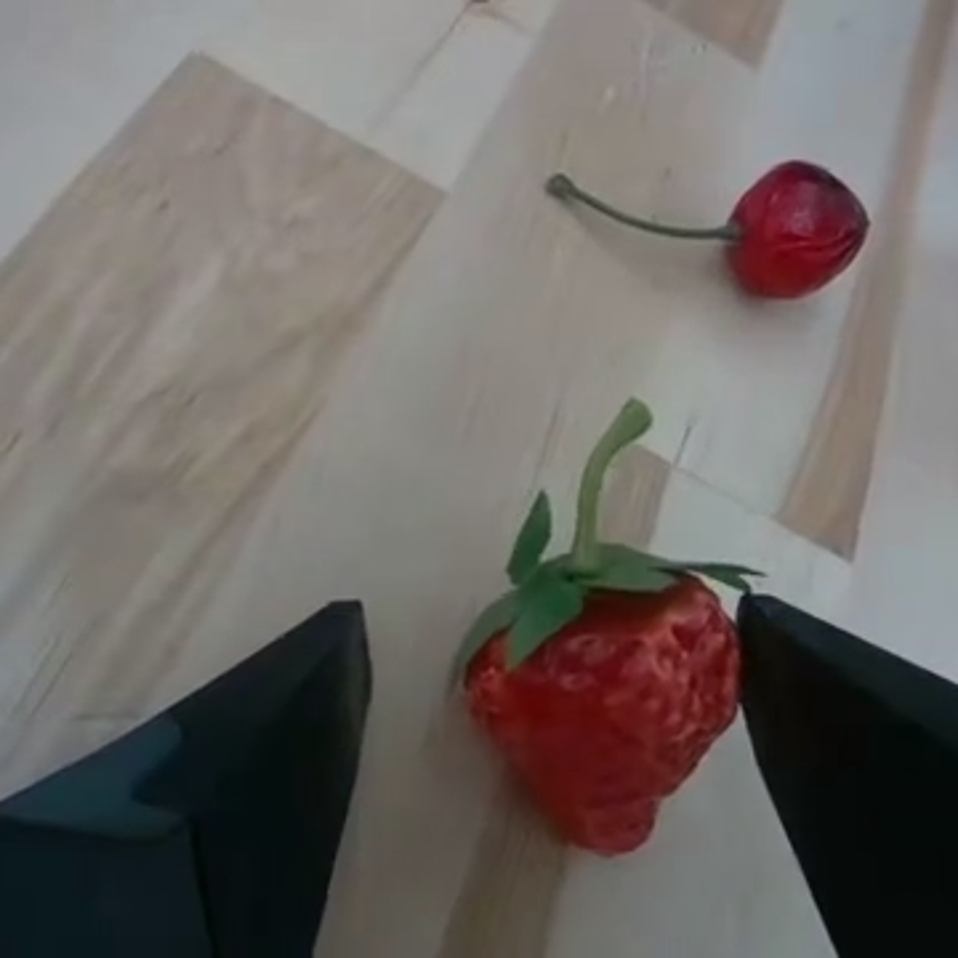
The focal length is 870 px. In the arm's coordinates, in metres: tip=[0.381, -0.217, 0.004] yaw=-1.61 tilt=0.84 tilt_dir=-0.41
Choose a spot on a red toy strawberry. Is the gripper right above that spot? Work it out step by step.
Red toy strawberry: at (610, 698)
Spot straight below the gripper: (542, 638)
Error right in the image: about -0.001 m
Error up in the image: about -0.010 m
Image right, in the arm's axes = (cos(yaw), sin(yaw)) = (cos(-1.61), sin(-1.61)) = (-0.039, -0.999)
Image up, in the arm's axes = (-sin(yaw), cos(yaw)) = (0.999, -0.039)
Move = error right * image right + error up * image up = -0.001 * (-0.039, -0.999) + (-0.010) * (0.999, -0.039) = (-0.010, 0.001) m
New position = tip + move = (0.381, -0.217) + (-0.010, 0.001) = (0.371, -0.216) m
Length of the move = sqrt((-0.010)^2 + 0.001^2) = 0.010 m
Lined up (within 0.02 m)? 0.010 < 0.02, so yes
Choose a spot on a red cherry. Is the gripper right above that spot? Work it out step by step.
Red cherry: at (797, 227)
Spot straight below the gripper: (542, 638)
Error right in the image: about 0.044 m
Error up in the image: about 0.071 m
Image right, in the arm's axes = (cos(yaw), sin(yaw)) = (cos(-1.61), sin(-1.61)) = (-0.039, -0.999)
Image up, in the arm's axes = (-sin(yaw), cos(yaw)) = (0.999, -0.039)
Move = error right * image right + error up * image up = 0.044 * (-0.039, -0.999) + 0.071 * (0.999, -0.039) = (0.069, -0.047) m
New position = tip + move = (0.381, -0.217) + (0.069, -0.047) = (0.450, -0.264) m
Length of the move = sqrt(0.069^2 + (-0.047)^2) = 0.083 m
Lined up (within 0.02 m)? 0.083 >= 0.02, so no
